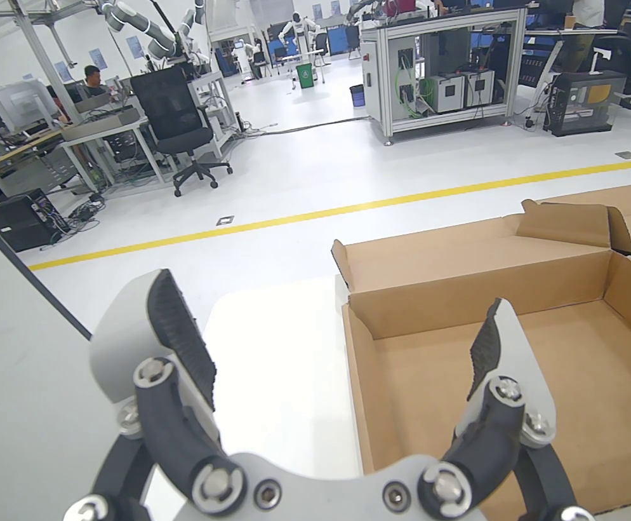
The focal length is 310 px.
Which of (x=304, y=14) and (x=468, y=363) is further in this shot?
(x=304, y=14)

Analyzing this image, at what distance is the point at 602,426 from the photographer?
0.23 m

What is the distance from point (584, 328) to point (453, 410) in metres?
0.19

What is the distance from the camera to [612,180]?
5.793 feet

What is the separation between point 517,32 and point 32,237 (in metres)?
4.58

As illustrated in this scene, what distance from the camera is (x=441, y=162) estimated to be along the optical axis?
2.39m

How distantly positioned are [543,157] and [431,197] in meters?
1.00

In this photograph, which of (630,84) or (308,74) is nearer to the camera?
(630,84)

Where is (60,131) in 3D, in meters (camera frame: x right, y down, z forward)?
(-2.609, -1.323, 3.168)

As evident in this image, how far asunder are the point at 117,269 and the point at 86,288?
0.22 meters

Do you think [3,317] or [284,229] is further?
[284,229]

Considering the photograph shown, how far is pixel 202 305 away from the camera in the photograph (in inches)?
64.33

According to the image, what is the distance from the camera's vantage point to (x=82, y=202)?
3419mm

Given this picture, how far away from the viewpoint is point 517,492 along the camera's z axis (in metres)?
0.21

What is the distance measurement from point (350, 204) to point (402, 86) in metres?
1.43

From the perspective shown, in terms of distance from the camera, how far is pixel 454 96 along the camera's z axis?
2.72 meters

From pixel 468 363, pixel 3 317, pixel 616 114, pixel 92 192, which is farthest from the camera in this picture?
pixel 92 192

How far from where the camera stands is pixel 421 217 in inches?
72.80

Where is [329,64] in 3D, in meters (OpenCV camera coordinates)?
(0.263, -3.781, 6.030)

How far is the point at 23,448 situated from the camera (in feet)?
1.30

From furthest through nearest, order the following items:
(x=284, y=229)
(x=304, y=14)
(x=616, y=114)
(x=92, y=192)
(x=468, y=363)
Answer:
(x=304, y=14)
(x=92, y=192)
(x=616, y=114)
(x=284, y=229)
(x=468, y=363)

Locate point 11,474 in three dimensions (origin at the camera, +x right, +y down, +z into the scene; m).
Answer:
(-0.410, 0.283, 0.367)

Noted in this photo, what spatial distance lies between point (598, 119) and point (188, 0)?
4.50 meters
